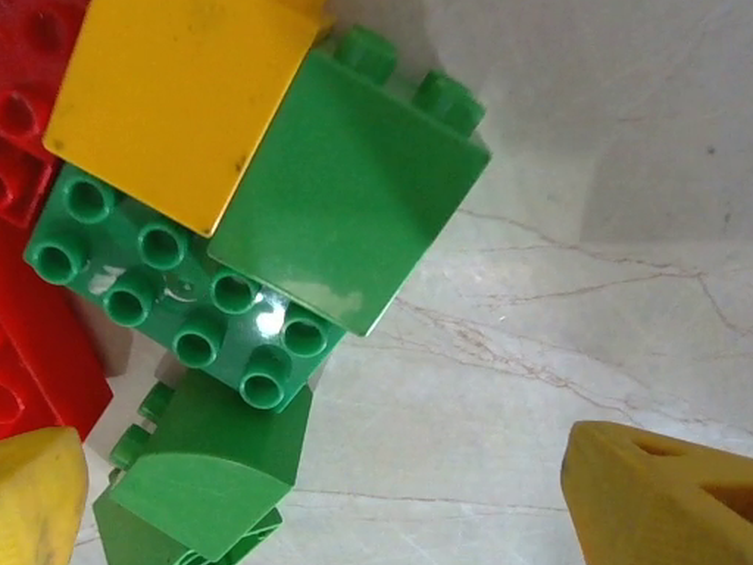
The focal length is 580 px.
> Looking at the image, how far left or right of the fingertips is the curved green lego at (205, 474)? Tell me briefly.
Best guess: 2.4 centimetres to the left.
> Looking at the image, how far left or right of the fingertips is the flat green lego at (181, 289)? Tell me briefly.
Best guess: 2.8 centimetres to the left.
> Looking at the image, how far left or right of the fingertips is the yellow block at (181, 66)? Tell me briefly.
Best guess: 2.1 centimetres to the left.
> Looking at the image, how far left or right of the fingertips is the green block at (350, 186)? Tell me briefly.
Best guess: 0.4 centimetres to the right.
> vertical offset, wrist-cam image, gripper line to the yellow block at (181, 66)
Answer in a sentence.
Moving 5.7 centimetres up aligns it.
